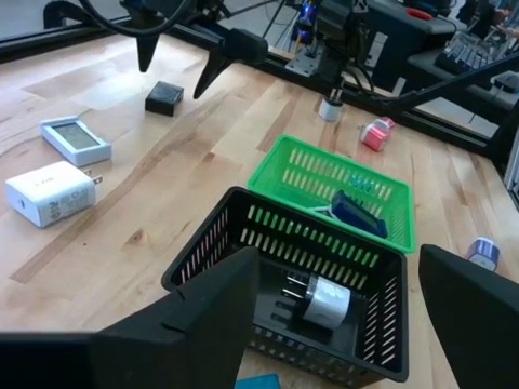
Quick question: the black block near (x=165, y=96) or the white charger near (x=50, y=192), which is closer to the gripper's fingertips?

The white charger.

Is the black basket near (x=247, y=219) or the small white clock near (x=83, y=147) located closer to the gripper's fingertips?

The black basket.

